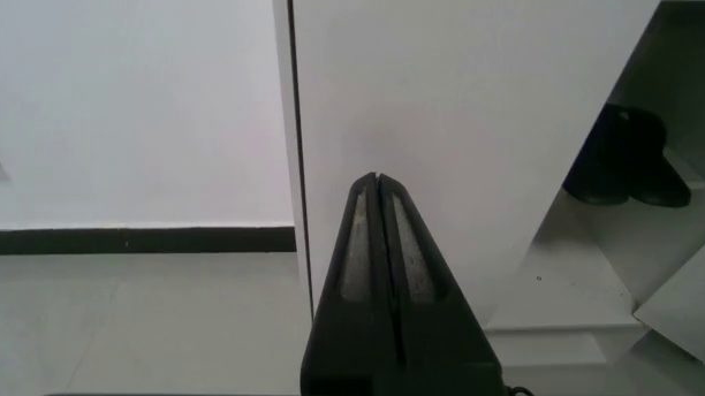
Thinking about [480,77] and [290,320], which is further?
[290,320]

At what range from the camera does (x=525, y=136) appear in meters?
0.306

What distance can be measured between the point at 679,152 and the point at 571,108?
0.322 m

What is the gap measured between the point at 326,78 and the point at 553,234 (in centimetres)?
55.6

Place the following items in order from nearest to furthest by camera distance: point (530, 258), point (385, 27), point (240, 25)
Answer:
point (385, 27)
point (240, 25)
point (530, 258)

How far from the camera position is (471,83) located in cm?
27.1

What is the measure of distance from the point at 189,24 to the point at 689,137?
654mm

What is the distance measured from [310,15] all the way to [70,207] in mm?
674

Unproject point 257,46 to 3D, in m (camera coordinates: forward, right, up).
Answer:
(0.508, -0.129, 0.205)

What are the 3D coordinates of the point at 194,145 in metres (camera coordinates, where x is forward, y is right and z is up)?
(0.603, -0.256, 0.085)

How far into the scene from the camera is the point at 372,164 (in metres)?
0.310

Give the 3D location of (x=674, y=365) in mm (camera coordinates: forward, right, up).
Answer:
(642, 548, -286)

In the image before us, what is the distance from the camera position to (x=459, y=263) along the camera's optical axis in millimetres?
409

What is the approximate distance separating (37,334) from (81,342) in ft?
0.273

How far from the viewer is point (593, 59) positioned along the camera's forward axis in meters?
0.268

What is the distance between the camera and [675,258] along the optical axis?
49.2cm

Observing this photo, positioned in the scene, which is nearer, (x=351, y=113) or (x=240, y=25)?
(x=351, y=113)

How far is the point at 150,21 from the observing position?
482 millimetres

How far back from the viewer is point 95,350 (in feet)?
2.021

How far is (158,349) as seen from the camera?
62.1 centimetres

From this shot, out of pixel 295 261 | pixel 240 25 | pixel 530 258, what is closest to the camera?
pixel 240 25

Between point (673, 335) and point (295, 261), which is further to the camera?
point (295, 261)

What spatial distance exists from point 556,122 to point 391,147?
0.133 meters
